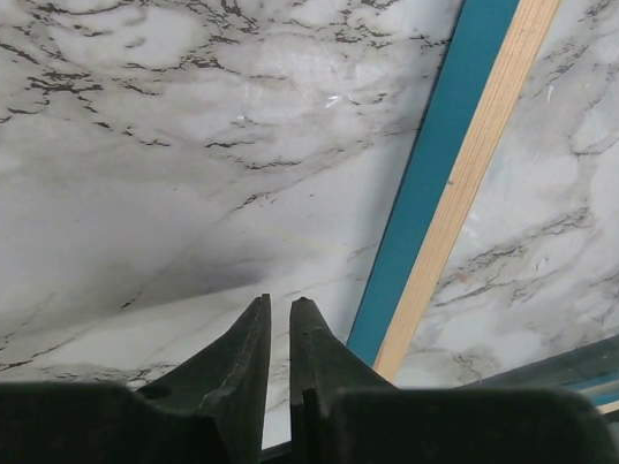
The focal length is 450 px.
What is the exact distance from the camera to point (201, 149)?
127mm

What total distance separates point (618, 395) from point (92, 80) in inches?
16.11

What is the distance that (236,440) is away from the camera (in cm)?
7.4

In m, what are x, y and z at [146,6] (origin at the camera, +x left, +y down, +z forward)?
(0.037, -0.052, 0.104)

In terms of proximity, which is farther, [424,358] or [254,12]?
[424,358]

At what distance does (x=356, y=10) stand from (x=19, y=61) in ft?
0.27

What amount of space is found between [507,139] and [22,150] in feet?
0.52

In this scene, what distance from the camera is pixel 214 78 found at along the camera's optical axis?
11.9 cm

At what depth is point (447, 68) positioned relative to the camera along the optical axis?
0.459 ft

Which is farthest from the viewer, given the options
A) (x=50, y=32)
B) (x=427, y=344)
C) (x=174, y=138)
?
(x=427, y=344)

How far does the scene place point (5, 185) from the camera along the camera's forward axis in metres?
0.11

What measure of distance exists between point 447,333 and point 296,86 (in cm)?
15.5

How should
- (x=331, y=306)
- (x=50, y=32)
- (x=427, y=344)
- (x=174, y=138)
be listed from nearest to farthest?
(x=50, y=32) → (x=174, y=138) → (x=331, y=306) → (x=427, y=344)

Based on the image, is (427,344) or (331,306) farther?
(427,344)

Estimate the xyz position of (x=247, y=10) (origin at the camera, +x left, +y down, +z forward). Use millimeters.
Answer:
(15, -54, 113)

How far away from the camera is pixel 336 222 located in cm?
16.0

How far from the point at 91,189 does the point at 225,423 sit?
3.31 inches

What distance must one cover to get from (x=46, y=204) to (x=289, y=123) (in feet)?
0.23

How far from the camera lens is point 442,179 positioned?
0.14 metres

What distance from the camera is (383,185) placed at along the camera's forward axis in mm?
160

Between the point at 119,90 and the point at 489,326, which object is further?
the point at 489,326

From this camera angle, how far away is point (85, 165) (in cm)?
11.7

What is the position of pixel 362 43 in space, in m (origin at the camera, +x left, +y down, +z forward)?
(-0.015, -0.053, 0.129)
